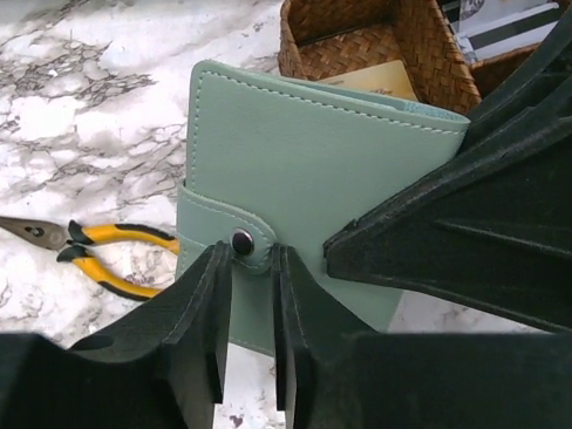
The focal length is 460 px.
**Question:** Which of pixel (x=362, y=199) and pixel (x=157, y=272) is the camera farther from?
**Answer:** Pixel (x=157, y=272).

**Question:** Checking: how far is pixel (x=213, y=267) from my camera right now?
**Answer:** 11.9cm.

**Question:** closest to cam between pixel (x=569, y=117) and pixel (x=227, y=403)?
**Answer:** Pixel (x=569, y=117).

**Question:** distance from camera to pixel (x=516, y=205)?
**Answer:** 12.3cm.

